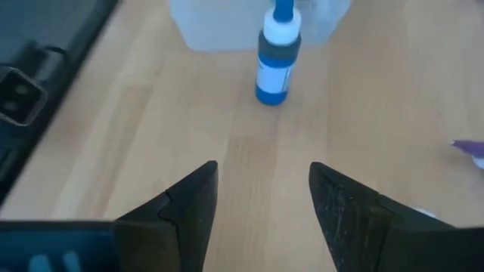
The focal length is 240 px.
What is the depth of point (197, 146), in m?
0.237
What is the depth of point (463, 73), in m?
0.271
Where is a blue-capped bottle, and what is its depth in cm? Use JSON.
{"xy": [280, 36], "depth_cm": 18.2}
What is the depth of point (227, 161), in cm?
23.1
